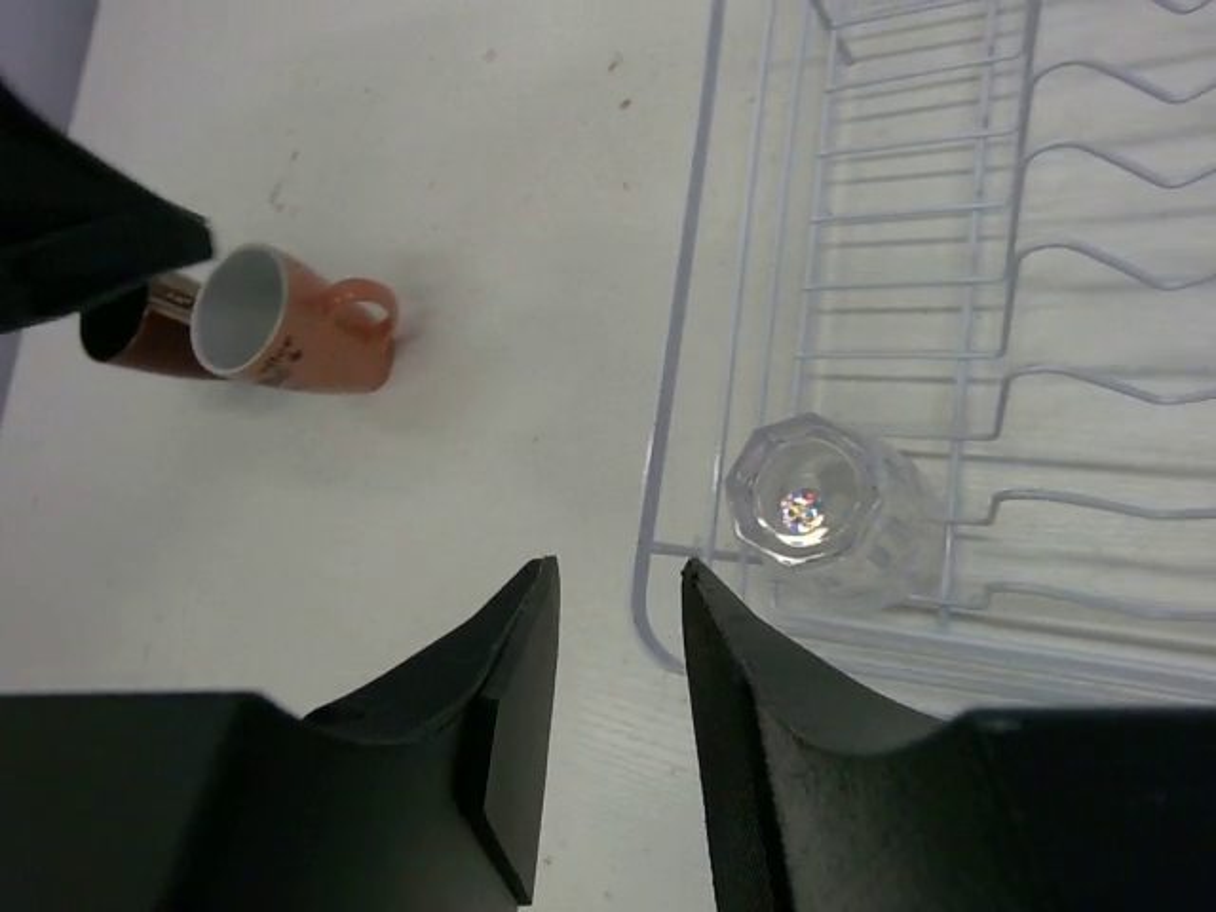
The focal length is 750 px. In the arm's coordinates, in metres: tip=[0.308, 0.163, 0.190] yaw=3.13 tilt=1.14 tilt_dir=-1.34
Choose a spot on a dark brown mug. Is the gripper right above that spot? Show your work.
Dark brown mug: pixel (137, 331)
Spot straight below the gripper: (820, 592)
Offset right in the image: about -0.366 m
Offset up in the image: about 0.152 m
Image right, in the arm's axes = (cos(yaw), sin(yaw)) = (cos(3.13), sin(3.13)) = (-1.000, 0.012)
Image up, in the arm's axes = (-sin(yaw), cos(yaw)) = (-0.012, -1.000)
Move = offset right * image right + offset up * image up = -0.366 * (-1.000, 0.012) + 0.152 * (-0.012, -1.000) = (0.364, -0.156) m
New position = tip + move = (0.308, 0.163) + (0.364, -0.156) = (0.672, 0.007) m
Distance to move = sqrt(0.364^2 + (-0.156)^2) = 0.396 m
Lined up (within 0.02 m)? 0.396 >= 0.02, so no
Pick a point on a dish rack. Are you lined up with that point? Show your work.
Dish rack: pixel (960, 265)
Spot straight below the gripper: (820, 592)
Offset right in the image: about 0.065 m
Offset up in the image: about 0.129 m
Image right, in the arm's axes = (cos(yaw), sin(yaw)) = (cos(3.13), sin(3.13)) = (-1.000, 0.012)
Image up, in the arm's axes = (-sin(yaw), cos(yaw)) = (-0.012, -1.000)
Move = offset right * image right + offset up * image up = 0.065 * (-1.000, 0.012) + 0.129 * (-0.012, -1.000) = (-0.067, -0.128) m
New position = tip + move = (0.308, 0.163) + (-0.067, -0.128) = (0.241, 0.035) m
Distance to move = sqrt((-0.067)^2 + (-0.128)^2) = 0.144 m
Lined up (within 0.02 m)? 0.144 >= 0.02, so no
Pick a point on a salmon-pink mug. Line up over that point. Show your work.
Salmon-pink mug: pixel (335, 342)
Spot straight below the gripper: (820, 592)
Offset right in the image: about -0.224 m
Offset up in the image: about 0.126 m
Image right, in the arm's axes = (cos(yaw), sin(yaw)) = (cos(3.13), sin(3.13)) = (-1.000, 0.012)
Image up, in the arm's axes = (-sin(yaw), cos(yaw)) = (-0.012, -1.000)
Move = offset right * image right + offset up * image up = -0.224 * (-1.000, 0.012) + 0.126 * (-0.012, -1.000) = (0.222, -0.129) m
New position = tip + move = (0.308, 0.163) + (0.222, -0.129) = (0.530, 0.034) m
Distance to move = sqrt(0.222^2 + (-0.129)^2) = 0.257 m
Lined up to begin with (within 0.02 m)? 0.257 >= 0.02, so no
